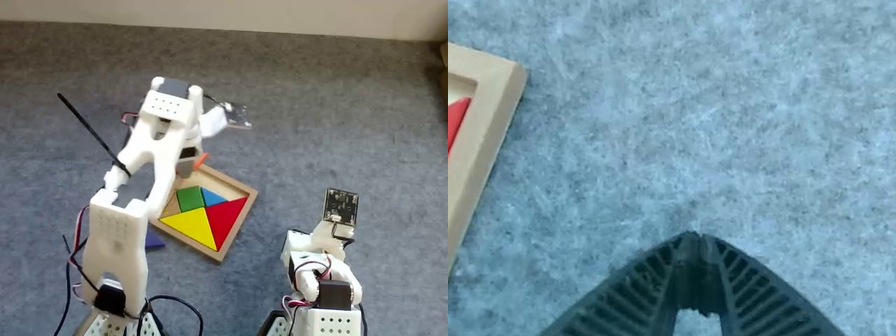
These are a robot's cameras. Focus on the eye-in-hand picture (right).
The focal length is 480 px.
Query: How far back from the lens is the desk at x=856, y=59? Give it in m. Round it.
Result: roughly 0.14 metres
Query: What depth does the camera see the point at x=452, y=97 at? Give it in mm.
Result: roughly 163 millimetres
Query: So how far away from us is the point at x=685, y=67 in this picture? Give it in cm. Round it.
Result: roughly 15 centimetres
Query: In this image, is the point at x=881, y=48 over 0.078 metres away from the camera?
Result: yes
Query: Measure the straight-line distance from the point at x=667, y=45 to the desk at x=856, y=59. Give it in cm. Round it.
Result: roughly 6 centimetres
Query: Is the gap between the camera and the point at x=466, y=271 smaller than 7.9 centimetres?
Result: no
